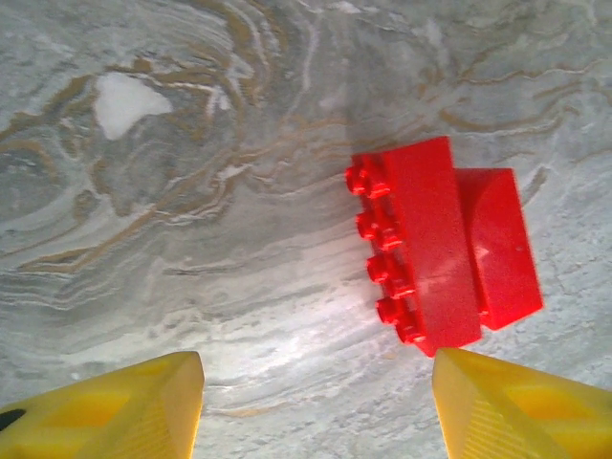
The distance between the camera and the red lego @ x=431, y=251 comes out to 10.8 cm.
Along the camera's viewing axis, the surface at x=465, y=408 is 7.4 cm out.
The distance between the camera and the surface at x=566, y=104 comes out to 14.5 cm.
